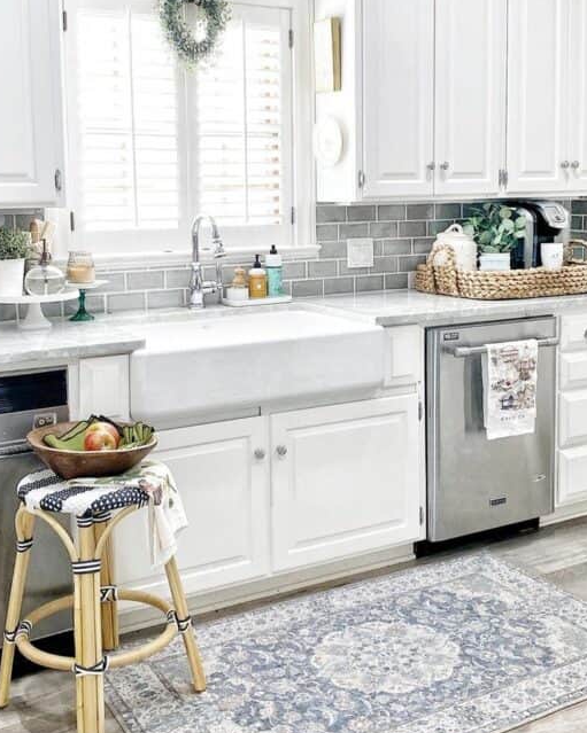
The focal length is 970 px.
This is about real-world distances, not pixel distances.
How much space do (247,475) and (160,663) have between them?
626 mm

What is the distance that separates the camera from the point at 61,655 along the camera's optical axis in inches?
115

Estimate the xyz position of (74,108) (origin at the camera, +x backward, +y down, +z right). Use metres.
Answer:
(-3.37, -0.91, -0.77)

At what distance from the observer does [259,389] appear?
3.03m

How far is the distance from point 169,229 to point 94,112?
51 cm

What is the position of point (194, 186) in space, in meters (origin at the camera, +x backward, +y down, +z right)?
(-3.66, -0.69, -0.38)

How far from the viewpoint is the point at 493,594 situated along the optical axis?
3.30m

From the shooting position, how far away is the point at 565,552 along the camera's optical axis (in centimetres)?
370

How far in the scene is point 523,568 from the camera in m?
3.53

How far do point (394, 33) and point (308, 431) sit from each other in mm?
1551

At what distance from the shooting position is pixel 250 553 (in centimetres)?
320

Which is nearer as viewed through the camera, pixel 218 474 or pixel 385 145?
pixel 218 474

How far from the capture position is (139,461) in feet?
8.51

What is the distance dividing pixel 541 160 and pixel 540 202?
0.77 ft

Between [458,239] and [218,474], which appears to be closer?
[218,474]

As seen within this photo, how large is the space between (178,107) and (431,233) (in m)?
1.26

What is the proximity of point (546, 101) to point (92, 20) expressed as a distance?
1.88 m

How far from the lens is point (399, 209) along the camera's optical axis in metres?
4.09

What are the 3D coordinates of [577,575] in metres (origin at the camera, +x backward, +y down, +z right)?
(-3.48, 0.74, 1.01)

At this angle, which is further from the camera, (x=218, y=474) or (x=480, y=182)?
(x=480, y=182)

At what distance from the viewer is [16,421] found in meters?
2.75
